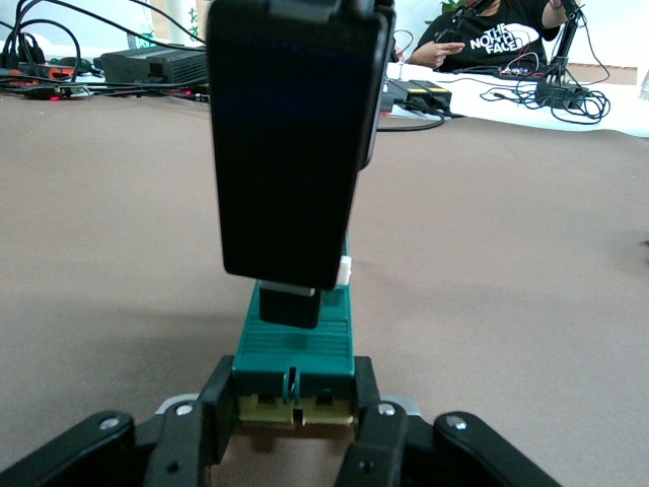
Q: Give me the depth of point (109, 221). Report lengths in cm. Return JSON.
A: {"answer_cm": 27.9}
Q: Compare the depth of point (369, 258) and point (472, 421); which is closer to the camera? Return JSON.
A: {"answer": "point (472, 421)"}
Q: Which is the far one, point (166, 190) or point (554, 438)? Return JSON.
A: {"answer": "point (166, 190)"}
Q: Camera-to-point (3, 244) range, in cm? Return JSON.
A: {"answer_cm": 24.8}
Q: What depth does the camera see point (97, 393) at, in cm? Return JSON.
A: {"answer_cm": 15.8}
